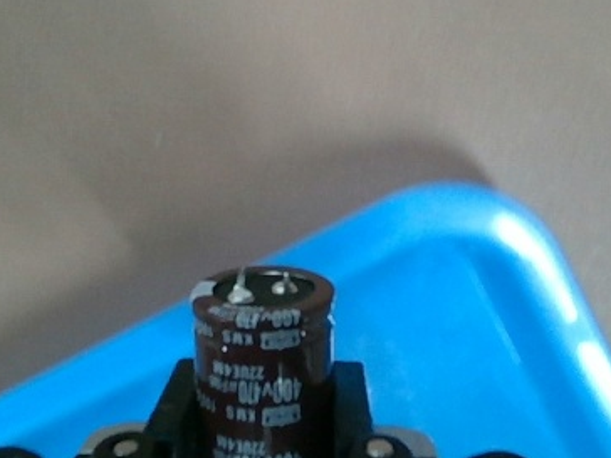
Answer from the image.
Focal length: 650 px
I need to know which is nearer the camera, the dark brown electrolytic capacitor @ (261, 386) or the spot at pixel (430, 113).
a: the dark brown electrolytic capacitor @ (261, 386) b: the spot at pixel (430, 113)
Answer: a
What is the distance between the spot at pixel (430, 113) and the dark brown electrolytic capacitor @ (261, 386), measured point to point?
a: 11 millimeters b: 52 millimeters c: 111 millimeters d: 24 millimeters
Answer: c
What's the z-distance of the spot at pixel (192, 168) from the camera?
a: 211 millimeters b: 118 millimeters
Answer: a
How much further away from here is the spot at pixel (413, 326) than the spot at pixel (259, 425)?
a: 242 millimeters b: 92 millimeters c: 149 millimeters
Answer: b
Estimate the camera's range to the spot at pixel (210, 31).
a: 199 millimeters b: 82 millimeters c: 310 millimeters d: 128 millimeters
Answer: a
